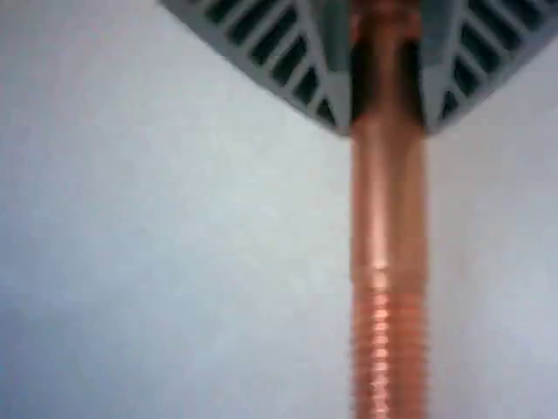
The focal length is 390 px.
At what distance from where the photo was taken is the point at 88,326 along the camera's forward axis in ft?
0.569

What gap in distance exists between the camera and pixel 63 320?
0.566ft

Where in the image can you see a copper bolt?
[388,262]

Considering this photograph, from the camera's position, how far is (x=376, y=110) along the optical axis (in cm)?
9.0

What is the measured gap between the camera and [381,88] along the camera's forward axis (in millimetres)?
90

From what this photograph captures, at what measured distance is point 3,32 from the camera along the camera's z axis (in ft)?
0.421
